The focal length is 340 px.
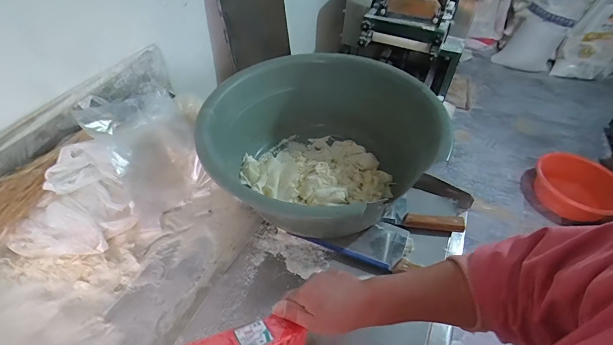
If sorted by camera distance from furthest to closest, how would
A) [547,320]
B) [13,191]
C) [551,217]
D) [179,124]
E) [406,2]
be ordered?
[551,217] → [406,2] → [179,124] → [13,191] → [547,320]

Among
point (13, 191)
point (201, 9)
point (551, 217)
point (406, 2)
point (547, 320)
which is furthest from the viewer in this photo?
point (551, 217)

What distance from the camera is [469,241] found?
176.2 centimetres

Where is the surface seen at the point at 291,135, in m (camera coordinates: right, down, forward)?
(-0.037, -0.094, 0.858)

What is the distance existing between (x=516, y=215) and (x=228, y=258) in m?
1.864

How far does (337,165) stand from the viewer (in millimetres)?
749

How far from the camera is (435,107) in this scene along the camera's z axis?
66.3 cm

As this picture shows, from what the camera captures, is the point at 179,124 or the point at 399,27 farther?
the point at 399,27

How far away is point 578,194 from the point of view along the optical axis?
1907 mm

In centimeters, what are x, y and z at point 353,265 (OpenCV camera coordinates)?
(8.7, 17.2, 63.2)

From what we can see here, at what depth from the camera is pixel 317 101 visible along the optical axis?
0.827m

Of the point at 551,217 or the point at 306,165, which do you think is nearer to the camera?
the point at 306,165

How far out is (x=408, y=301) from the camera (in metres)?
0.399

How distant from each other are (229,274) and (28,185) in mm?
381

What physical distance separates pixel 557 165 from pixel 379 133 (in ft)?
5.449

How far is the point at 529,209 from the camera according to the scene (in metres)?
1.957

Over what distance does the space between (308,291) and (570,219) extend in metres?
2.123

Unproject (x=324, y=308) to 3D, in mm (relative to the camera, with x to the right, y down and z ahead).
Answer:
(21, 164, 411)

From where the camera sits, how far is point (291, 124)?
847 mm

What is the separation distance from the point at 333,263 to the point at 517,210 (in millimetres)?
1789

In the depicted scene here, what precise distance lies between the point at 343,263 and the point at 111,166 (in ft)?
1.563

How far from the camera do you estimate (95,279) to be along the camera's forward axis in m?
0.608
